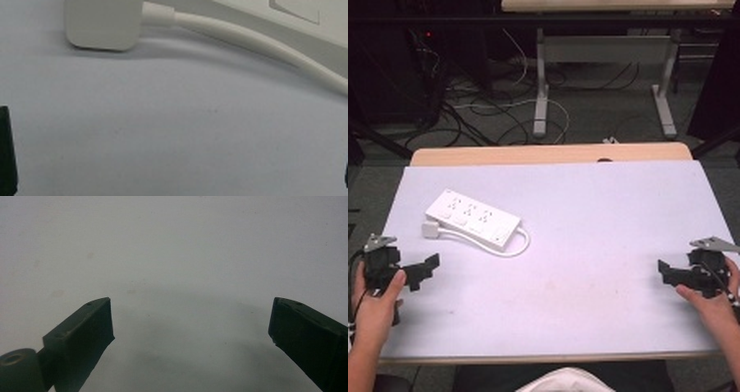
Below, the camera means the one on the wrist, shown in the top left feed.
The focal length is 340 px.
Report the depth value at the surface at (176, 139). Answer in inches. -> roughly 6.2 in
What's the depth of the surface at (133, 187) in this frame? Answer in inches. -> roughly 5.5 in
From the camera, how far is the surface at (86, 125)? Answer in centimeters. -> roughly 15.0 cm
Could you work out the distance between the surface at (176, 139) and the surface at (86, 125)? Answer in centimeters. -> roughly 4.1 cm
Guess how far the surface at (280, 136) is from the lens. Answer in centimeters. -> roughly 17.3 cm
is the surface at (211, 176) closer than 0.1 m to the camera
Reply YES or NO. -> NO
